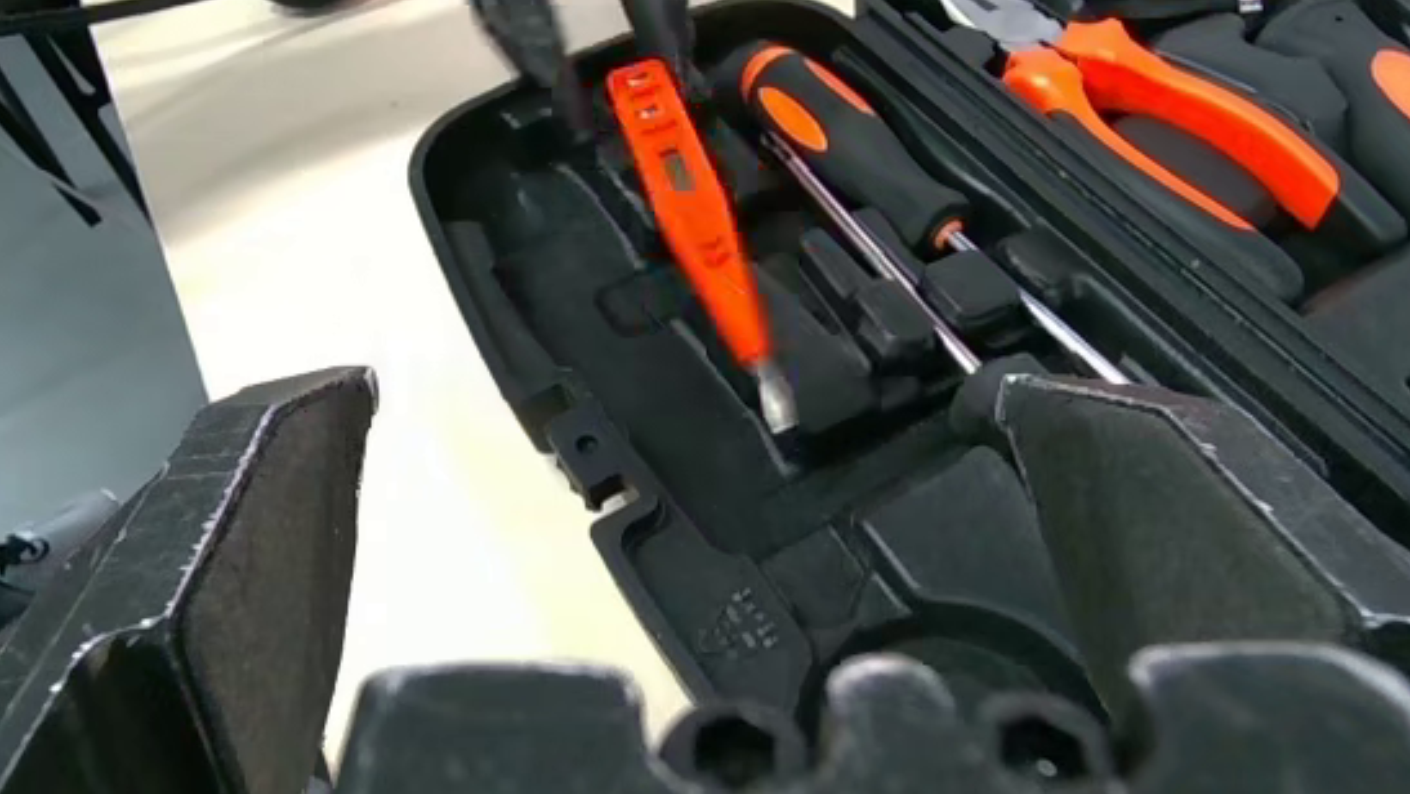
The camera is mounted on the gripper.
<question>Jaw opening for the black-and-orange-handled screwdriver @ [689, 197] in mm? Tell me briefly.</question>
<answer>Close to 16 mm.</answer>
